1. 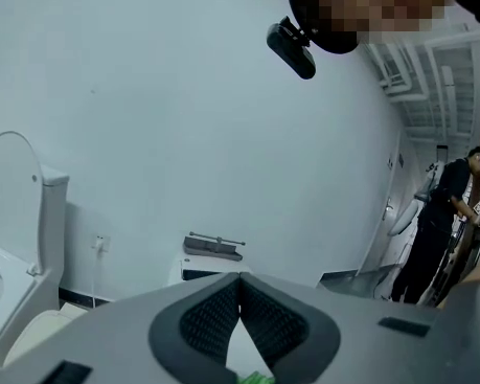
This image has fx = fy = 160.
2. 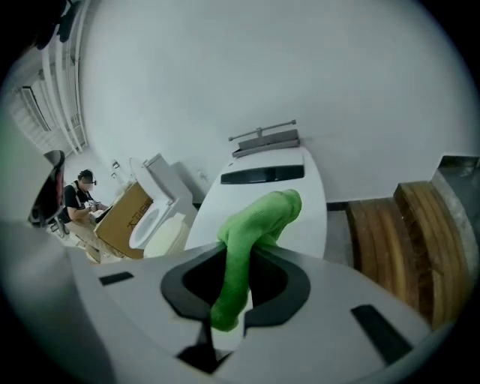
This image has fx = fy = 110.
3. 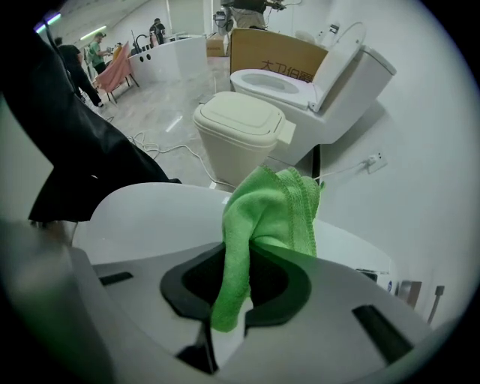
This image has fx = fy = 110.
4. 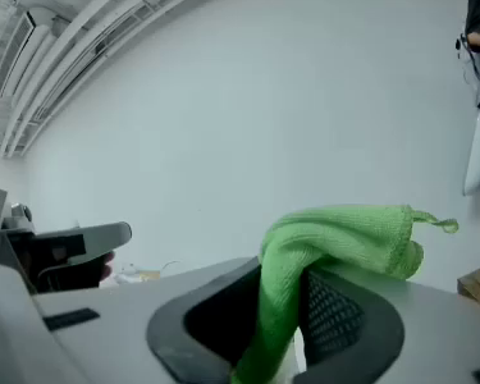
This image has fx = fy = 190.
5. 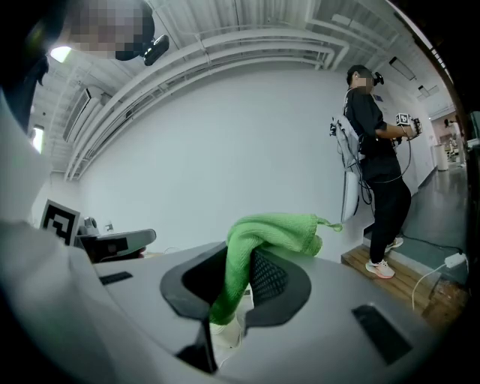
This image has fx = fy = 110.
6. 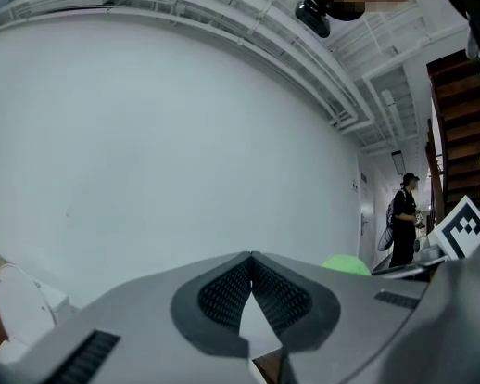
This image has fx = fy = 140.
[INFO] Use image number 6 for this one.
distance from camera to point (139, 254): 55 centimeters
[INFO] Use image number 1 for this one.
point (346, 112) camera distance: 104 centimeters
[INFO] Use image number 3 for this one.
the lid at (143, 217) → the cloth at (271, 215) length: 17 centimeters
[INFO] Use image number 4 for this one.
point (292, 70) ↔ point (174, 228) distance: 127 centimeters
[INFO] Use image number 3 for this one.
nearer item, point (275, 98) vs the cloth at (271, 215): the cloth at (271, 215)
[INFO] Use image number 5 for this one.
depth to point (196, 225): 106 centimeters
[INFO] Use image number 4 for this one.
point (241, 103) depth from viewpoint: 107 centimeters
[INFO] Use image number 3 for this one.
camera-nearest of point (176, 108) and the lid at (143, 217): the lid at (143, 217)
